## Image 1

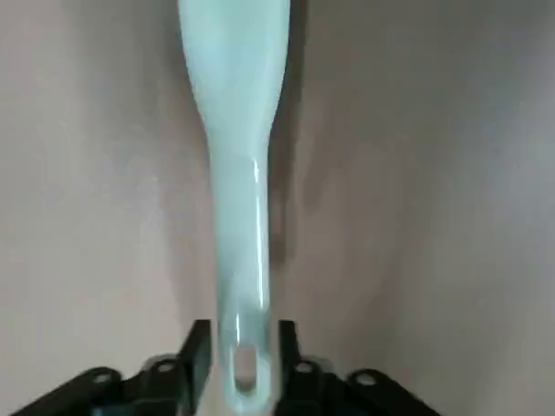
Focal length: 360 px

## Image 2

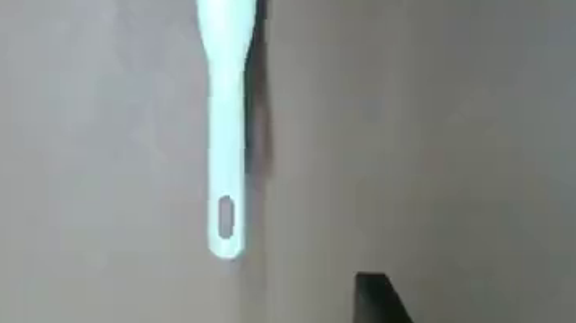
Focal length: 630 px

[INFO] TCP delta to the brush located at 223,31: right 1.5 centimeters, up 5.0 centimeters, forward 25.7 centimeters
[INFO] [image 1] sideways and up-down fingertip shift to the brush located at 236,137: left 0.2 centimeters, up 8.6 centimeters
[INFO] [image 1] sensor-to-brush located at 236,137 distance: 13.8 centimeters
